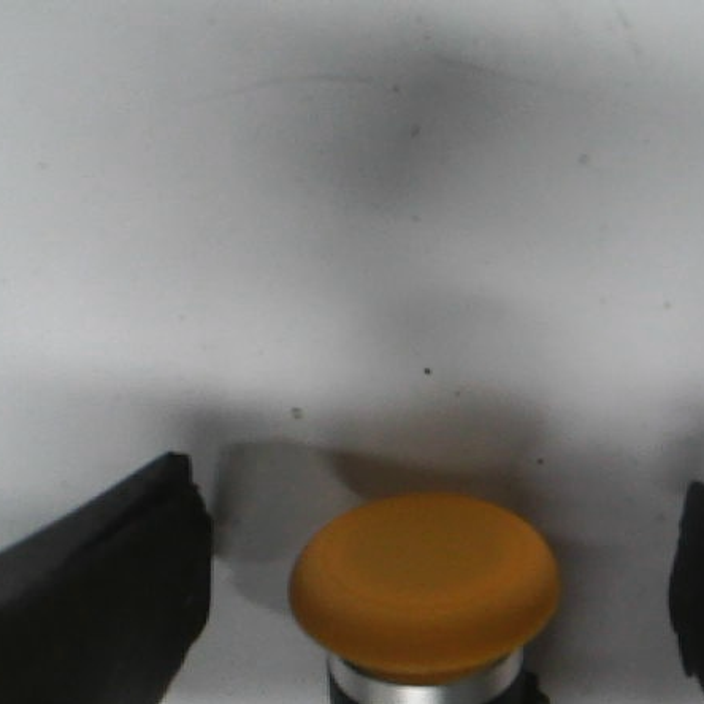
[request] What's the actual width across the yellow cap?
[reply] 1.4 inches
